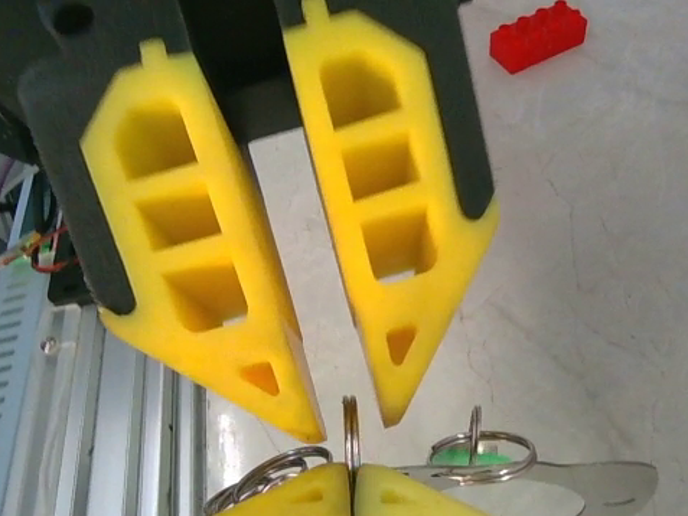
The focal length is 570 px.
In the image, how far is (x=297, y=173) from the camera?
40.6cm

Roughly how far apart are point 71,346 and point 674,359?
0.345 meters

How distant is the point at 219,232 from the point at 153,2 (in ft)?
0.118

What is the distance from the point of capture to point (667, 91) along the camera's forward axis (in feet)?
1.281

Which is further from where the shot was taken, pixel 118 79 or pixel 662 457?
pixel 662 457

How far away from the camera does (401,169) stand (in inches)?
3.57

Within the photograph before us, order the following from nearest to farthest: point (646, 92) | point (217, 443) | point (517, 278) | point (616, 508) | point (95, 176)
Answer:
point (95, 176) < point (616, 508) < point (217, 443) < point (517, 278) < point (646, 92)

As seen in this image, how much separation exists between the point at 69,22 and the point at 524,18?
406 millimetres

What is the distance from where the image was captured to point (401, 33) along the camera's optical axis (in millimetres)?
85

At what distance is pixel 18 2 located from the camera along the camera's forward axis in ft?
0.287

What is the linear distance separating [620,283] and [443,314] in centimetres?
26.3

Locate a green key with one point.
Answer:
(481,451)

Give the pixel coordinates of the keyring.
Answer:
(349,434)

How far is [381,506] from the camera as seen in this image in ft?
0.244

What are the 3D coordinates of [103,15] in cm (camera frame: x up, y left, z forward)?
(3.7, 3.6, 8.6)

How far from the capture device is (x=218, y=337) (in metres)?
0.086

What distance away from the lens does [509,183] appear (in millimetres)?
367

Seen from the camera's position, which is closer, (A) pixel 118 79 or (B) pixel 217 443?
(A) pixel 118 79

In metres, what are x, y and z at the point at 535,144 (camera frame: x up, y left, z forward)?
(0.076, -0.129, 0.383)
